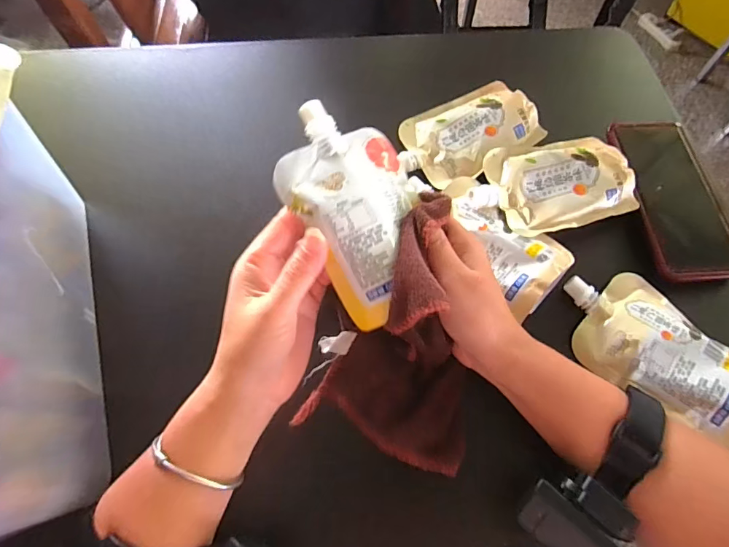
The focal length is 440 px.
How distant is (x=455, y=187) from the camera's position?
0.38m

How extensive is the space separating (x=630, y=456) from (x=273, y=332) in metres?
0.22

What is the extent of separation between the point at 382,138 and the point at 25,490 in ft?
0.93

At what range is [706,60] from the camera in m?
1.62

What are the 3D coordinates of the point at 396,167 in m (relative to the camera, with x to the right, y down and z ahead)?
(0.025, -0.078, 0.309)

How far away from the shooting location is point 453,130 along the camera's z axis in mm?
409

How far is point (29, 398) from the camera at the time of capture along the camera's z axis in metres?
0.26

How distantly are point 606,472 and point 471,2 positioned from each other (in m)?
1.60

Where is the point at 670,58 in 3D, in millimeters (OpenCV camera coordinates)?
(1317, -922, 1676)

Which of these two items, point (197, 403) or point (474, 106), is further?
point (474, 106)

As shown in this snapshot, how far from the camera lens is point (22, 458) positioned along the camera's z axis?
0.811ft

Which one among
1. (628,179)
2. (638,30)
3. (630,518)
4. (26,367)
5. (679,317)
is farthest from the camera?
(638,30)

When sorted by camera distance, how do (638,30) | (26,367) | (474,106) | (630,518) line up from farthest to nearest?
(638,30) → (474,106) → (26,367) → (630,518)

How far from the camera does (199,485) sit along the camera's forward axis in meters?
0.27

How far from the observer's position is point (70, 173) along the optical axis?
38.0cm

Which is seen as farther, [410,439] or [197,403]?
[410,439]

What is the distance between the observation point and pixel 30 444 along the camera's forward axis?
256 millimetres

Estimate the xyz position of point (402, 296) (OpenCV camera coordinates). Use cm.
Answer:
(2.5, 1.3, 26.6)

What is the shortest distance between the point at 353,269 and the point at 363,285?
1.2 centimetres

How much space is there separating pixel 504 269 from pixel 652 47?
6.622 ft

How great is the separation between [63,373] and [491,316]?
27.5 centimetres

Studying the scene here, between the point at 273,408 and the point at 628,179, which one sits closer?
the point at 273,408

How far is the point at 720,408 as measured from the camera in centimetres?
28.9
